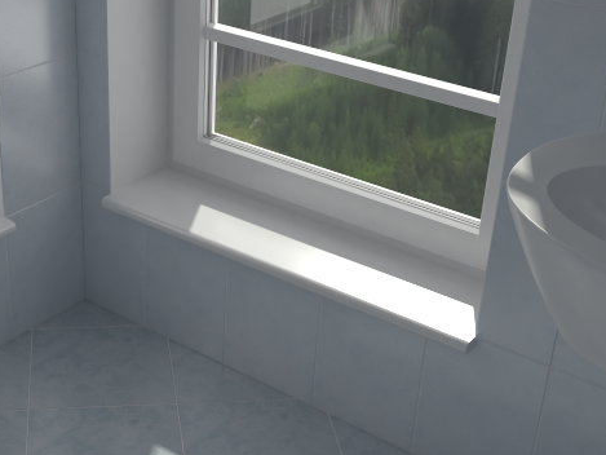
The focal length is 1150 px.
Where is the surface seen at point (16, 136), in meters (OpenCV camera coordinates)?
(-0.65, -0.21, 2.54)

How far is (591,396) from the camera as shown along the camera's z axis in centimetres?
216

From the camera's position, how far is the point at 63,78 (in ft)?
8.57

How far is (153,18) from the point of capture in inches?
105

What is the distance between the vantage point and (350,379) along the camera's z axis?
2.49m

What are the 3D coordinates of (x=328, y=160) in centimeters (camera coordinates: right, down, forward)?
(6, -15, 259)

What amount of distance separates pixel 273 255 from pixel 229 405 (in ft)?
1.17

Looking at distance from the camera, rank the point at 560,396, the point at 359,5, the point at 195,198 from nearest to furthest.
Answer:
the point at 560,396 → the point at 359,5 → the point at 195,198

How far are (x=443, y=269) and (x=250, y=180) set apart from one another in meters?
0.52

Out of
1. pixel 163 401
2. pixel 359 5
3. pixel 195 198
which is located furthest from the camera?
pixel 195 198

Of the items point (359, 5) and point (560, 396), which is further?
point (359, 5)

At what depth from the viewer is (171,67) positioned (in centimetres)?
277

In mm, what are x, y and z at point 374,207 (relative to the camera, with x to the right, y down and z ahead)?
(152, -43, 2538)

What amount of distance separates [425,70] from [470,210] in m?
0.30

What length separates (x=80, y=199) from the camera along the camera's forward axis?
279cm

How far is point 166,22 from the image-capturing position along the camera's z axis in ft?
8.88

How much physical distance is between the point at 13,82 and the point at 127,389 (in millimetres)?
739

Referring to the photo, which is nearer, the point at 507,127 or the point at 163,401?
the point at 507,127

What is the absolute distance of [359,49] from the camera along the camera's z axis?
8.00ft

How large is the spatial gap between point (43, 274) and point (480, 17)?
47.4 inches

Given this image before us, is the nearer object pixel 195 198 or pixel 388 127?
pixel 388 127

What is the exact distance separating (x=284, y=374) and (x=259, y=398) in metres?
0.08

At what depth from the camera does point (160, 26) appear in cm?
270
